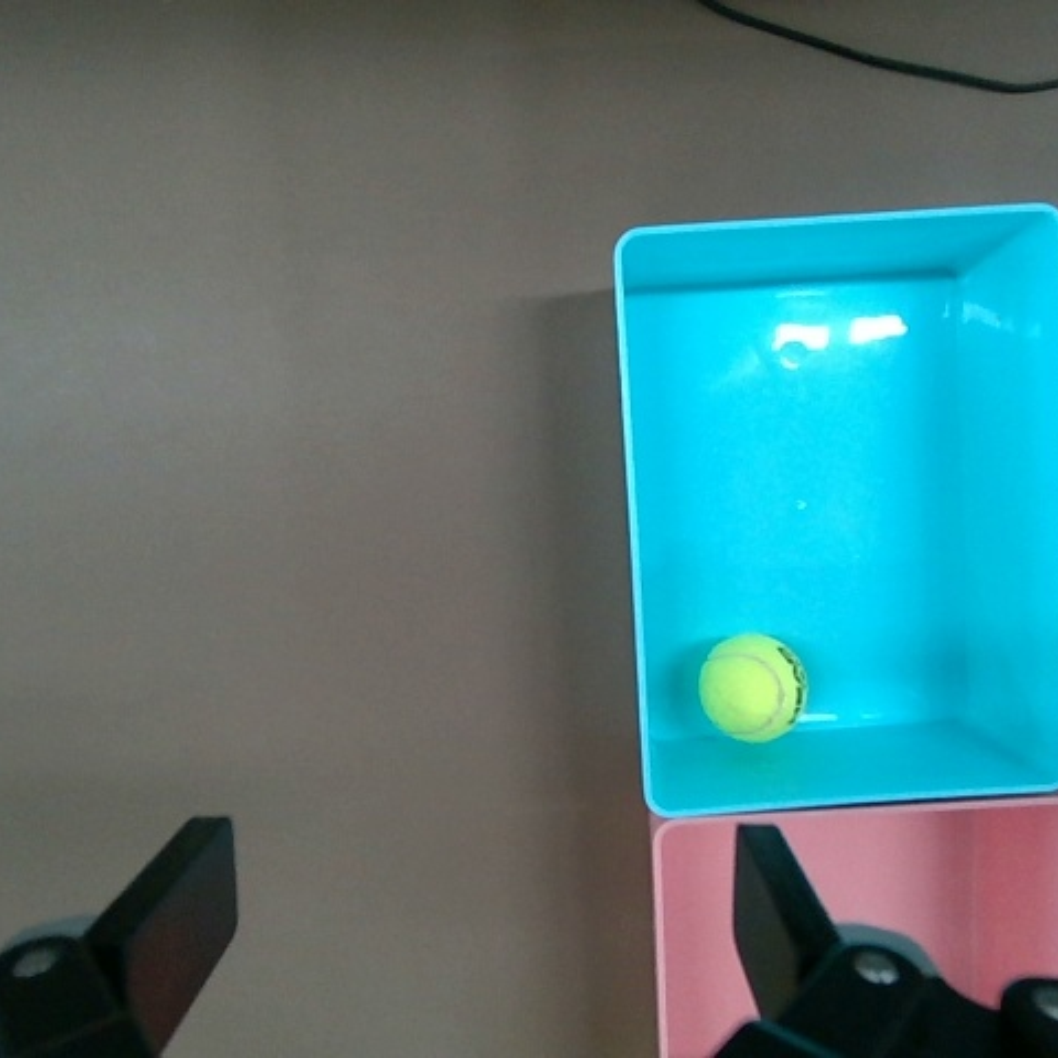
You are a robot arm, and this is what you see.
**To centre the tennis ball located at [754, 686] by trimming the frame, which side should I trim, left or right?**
left

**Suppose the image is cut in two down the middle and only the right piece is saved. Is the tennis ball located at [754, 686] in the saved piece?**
yes

